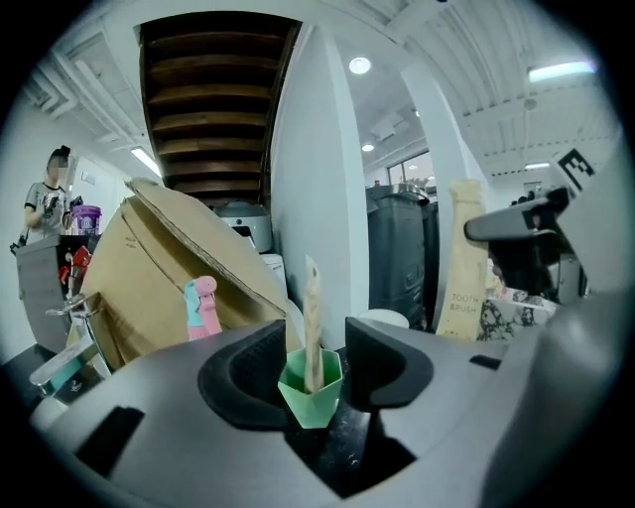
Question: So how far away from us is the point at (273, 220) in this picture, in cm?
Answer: 206 centimetres or so.

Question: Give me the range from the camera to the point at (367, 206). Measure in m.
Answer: It's about 0.72 metres away.

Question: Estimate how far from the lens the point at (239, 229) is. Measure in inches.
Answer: 41 inches or so.

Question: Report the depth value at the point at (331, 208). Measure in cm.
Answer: Looks like 63 centimetres.

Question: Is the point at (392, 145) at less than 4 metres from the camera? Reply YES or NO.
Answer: NO.

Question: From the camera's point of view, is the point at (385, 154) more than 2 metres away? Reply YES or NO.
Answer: YES.

